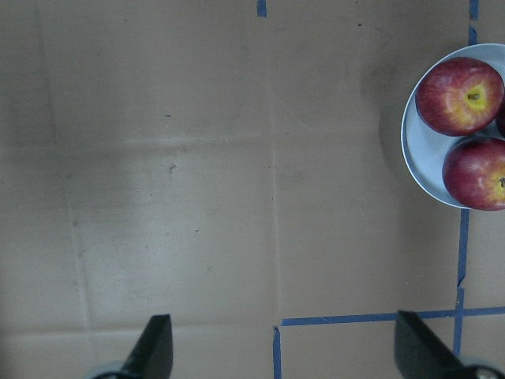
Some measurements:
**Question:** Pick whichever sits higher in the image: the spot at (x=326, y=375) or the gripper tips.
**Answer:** In the image, the gripper tips appear higher than the spot at (x=326, y=375).

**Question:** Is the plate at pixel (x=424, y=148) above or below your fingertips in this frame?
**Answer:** The plate at pixel (x=424, y=148) appears above the fingertips in the frame.

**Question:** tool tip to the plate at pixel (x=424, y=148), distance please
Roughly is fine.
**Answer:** Around 35 centimetres to the plate at pixel (x=424, y=148).

